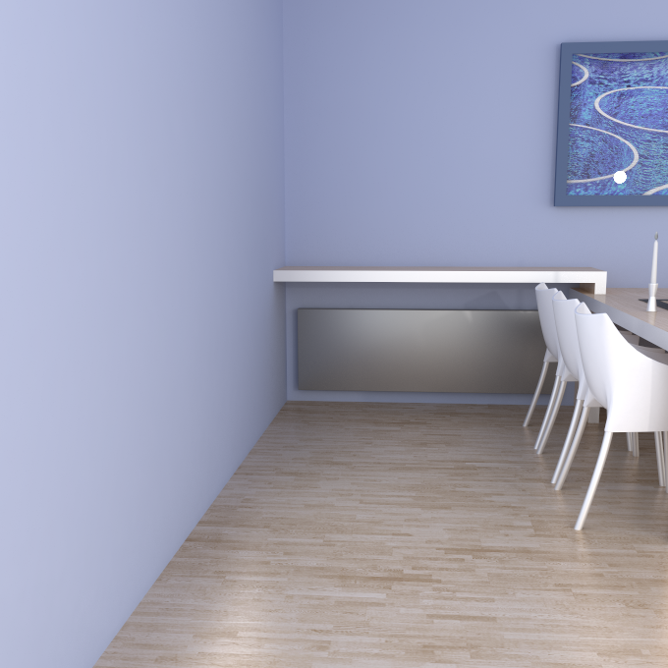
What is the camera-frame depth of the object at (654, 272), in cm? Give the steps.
Edges: (656, 233), (651, 312)
Real span parallel to the image plane ≈ 34.4 cm
Apparent span = √((656 - 651)² + (312 - 233)²) = 79 px
Focal length ≈ 870 px
Depth = focal length · real span / apparent span = 870 · 34.4 / 79 = 378.8 cm
